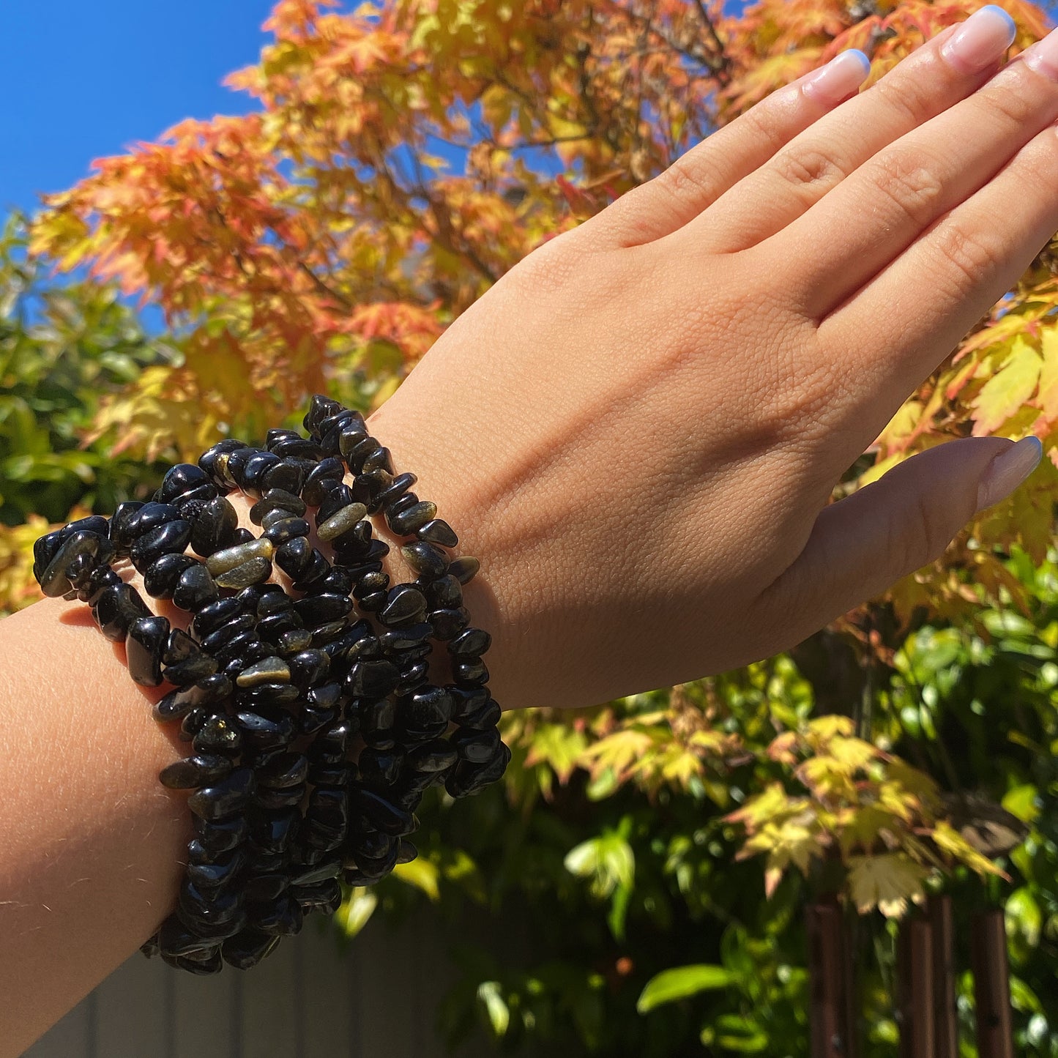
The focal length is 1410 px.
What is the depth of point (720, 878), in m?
0.698
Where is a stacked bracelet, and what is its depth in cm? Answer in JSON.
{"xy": [291, 671], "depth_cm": 26.9}
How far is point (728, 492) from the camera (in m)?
0.317
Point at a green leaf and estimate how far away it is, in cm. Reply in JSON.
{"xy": [682, 984], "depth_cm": 68.6}
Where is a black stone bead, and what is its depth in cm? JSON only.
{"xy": [196, 772], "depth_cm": 25.9}
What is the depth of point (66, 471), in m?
0.710
